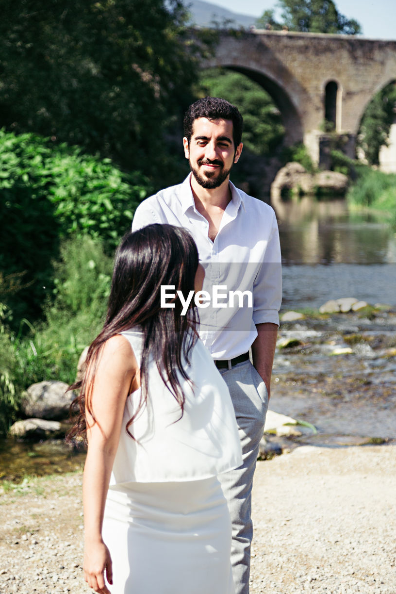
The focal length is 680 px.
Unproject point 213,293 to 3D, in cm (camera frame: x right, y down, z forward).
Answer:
(5, -1, 237)

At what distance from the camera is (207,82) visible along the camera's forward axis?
34.6 m

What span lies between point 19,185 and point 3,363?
2318 millimetres

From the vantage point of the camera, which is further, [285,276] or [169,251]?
[285,276]

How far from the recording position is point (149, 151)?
1300 centimetres

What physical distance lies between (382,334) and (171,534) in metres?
7.75

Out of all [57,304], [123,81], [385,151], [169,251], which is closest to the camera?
[169,251]

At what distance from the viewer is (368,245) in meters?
16.2

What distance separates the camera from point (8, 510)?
366 centimetres

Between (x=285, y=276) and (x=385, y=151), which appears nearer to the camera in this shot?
(x=285, y=276)

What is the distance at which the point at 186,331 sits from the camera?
66.2 inches

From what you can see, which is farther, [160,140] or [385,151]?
[385,151]

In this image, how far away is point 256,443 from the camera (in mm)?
2348

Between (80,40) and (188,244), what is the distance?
34.5 ft

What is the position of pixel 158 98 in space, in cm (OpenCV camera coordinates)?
(-80, -401, 1384)

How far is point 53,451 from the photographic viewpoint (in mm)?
4910

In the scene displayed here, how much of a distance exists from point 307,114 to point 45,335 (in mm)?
31981

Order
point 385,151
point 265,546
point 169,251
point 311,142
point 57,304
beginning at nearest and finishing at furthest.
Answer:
point 169,251, point 265,546, point 57,304, point 311,142, point 385,151

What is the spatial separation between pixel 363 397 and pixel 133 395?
524cm

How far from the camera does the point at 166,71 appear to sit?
13264 mm

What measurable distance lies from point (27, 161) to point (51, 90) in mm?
3738

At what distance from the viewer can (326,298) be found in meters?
10.9

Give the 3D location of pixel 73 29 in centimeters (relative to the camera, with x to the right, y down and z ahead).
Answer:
(-204, -436, 1117)
